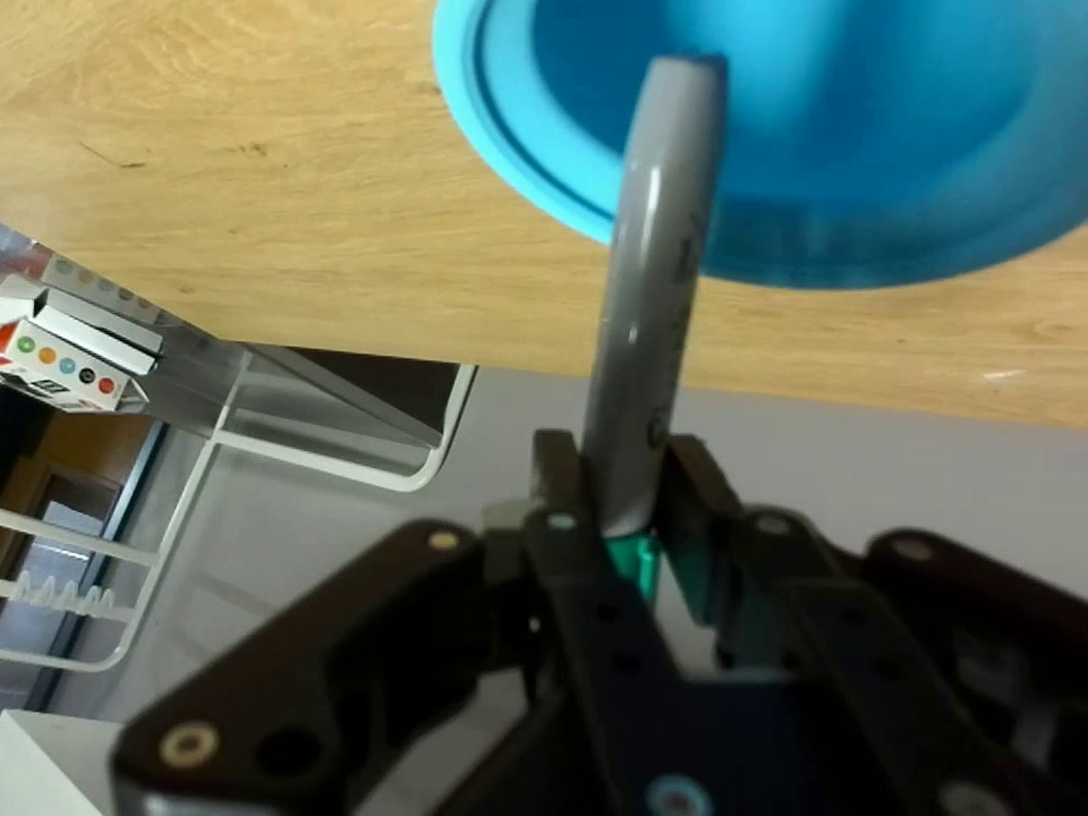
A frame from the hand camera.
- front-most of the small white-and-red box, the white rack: The small white-and-red box.
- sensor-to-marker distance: 13.2 cm.
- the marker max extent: 8.2 cm.
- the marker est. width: 1.4 cm.
